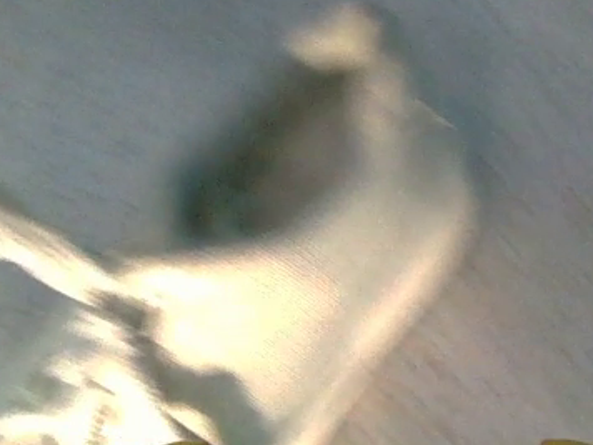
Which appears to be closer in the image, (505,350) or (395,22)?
(505,350)

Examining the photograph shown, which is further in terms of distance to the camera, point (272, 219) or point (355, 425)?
point (355, 425)

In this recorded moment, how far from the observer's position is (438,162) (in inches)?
8.17

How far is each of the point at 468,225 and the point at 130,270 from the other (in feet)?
0.424

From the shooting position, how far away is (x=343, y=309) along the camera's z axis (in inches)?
7.68

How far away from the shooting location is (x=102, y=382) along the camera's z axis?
0.600 ft

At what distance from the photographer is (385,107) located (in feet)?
0.584

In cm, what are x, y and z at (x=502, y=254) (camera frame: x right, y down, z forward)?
(7.6, 1.2, 23.5)

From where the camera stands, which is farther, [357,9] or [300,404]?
[357,9]

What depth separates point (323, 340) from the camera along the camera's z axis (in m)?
0.197

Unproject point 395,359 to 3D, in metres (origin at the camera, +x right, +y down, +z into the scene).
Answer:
(0.036, 0.049, 0.232)

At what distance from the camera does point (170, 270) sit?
0.549 feet

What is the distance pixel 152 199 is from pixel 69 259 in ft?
0.399

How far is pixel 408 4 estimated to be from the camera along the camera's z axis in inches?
11.39

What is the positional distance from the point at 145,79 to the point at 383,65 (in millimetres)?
171

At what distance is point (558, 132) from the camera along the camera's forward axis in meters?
0.246

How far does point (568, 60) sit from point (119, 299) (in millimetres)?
197

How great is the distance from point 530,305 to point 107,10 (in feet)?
0.827

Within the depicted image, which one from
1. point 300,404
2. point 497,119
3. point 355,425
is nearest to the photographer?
point 300,404

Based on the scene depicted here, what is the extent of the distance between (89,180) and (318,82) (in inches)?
5.87

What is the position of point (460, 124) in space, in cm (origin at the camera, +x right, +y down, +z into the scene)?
(6.7, -4.0, 26.0)

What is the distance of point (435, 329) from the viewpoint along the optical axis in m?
0.232

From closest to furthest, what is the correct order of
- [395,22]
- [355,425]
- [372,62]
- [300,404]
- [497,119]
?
[372,62] < [300,404] < [355,425] < [497,119] < [395,22]
